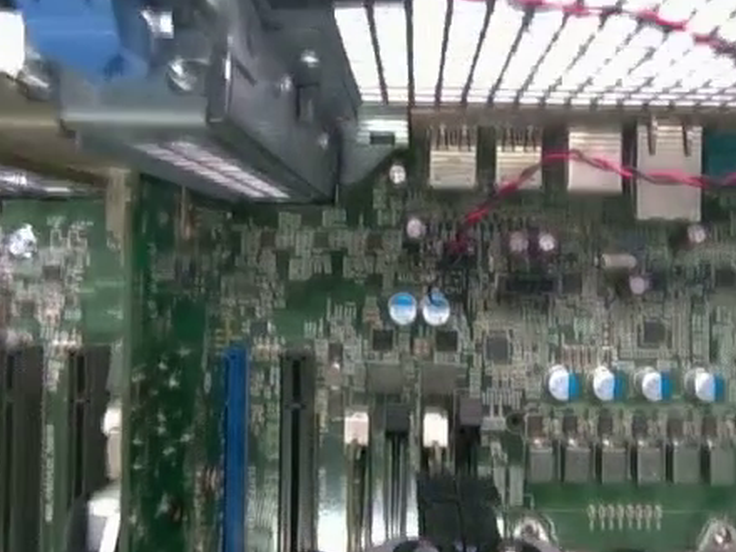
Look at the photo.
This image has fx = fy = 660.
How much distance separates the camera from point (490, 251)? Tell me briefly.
The depth is 7.5 in.
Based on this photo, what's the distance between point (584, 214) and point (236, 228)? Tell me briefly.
Just about 4.0 in.
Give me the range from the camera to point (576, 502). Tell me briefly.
Around 7.5 in.
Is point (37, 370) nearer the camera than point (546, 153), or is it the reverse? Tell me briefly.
It looks like point (546, 153) is nearer.
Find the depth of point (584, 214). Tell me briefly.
Roughly 7.5 in from the viewpoint.
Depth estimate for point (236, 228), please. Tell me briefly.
Roughly 7.8 in.
